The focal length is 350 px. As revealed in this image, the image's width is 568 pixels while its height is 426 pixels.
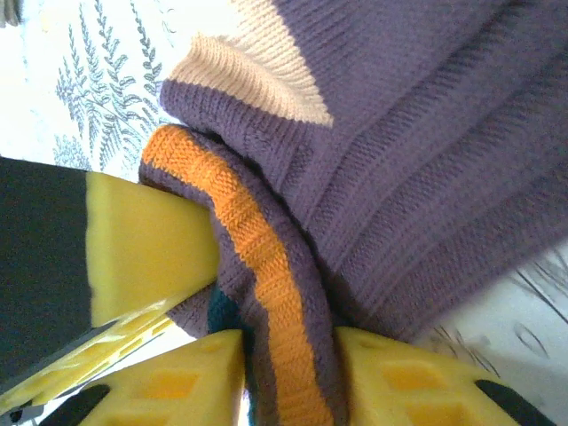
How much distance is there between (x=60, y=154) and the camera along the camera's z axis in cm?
22.9

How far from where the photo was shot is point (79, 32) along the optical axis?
0.534ft

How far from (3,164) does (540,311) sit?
117 mm

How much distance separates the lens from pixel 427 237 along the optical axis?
76 millimetres

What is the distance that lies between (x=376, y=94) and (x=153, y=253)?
6.1cm

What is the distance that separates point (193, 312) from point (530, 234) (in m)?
0.086

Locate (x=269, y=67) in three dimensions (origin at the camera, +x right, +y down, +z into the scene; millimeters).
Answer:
(-4, -37, 88)

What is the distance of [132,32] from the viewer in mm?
133

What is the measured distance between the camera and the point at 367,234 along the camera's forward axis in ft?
0.274

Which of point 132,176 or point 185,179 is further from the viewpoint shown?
point 132,176

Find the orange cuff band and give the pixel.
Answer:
(256, 267)

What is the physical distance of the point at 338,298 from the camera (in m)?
0.092

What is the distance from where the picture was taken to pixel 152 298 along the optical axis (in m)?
0.077

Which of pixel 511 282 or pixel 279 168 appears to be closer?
pixel 511 282

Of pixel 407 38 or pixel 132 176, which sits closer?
pixel 407 38

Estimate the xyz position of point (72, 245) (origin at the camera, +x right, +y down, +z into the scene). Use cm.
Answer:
(-4.5, 0.7, 7.2)

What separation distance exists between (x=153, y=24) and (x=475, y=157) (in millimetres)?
116

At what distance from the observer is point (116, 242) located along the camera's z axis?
2.95 inches
